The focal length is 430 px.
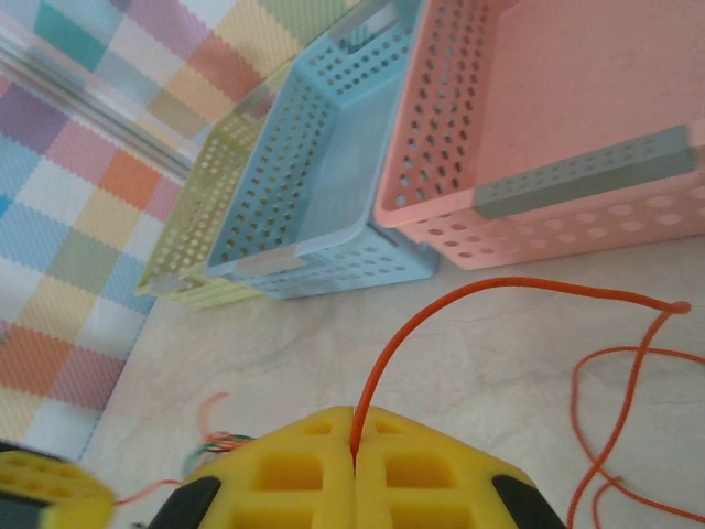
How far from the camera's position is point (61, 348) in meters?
0.698

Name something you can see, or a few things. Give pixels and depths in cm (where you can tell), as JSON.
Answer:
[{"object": "pink basket", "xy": [573, 187], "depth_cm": 16.7}, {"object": "orange wire", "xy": [497, 282]}]

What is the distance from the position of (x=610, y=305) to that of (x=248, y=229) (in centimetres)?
32.0

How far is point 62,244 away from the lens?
717 millimetres

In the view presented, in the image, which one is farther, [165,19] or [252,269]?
[165,19]

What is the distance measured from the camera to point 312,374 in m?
0.354

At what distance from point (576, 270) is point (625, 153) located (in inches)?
3.75

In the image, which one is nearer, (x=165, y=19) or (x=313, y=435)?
(x=313, y=435)

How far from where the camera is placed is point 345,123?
51.7cm

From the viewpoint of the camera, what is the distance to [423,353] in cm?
28.3

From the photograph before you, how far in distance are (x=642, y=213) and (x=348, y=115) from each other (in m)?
0.390

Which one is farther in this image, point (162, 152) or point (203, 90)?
point (162, 152)

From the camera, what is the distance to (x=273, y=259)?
0.307 meters

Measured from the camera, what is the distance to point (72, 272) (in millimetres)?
722

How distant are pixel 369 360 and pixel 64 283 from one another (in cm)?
63.0

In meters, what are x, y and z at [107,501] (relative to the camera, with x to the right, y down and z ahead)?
(-0.123, 0.121, 0.220)

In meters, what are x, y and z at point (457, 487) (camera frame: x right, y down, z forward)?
(0.016, 0.032, 0.061)

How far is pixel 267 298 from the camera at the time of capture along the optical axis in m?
0.467
